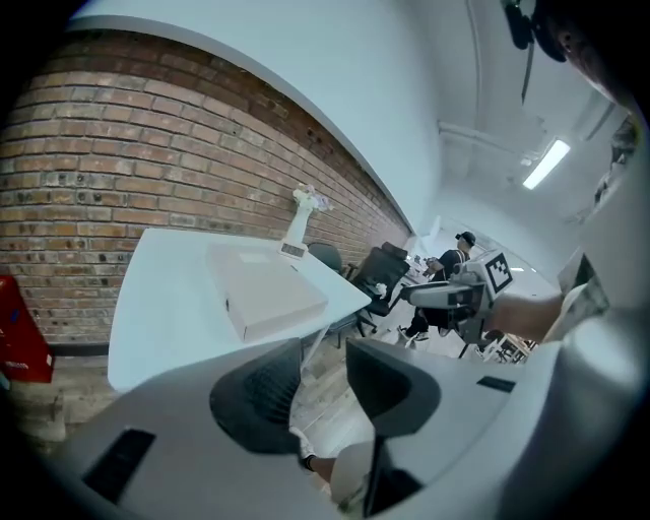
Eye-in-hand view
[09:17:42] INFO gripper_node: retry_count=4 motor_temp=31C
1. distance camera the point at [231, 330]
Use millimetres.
267 mm, roughly.
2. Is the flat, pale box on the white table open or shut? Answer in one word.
Shut
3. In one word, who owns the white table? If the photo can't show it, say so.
Unknown
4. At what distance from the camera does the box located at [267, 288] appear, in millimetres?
348 mm or so.
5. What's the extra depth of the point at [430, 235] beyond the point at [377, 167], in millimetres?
Something like 2192 mm.
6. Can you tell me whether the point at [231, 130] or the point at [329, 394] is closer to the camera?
The point at [231, 130] is nearer the lens.
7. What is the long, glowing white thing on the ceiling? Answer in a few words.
A ceiling light
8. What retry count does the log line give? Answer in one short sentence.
The log line gives a retry count of 4.
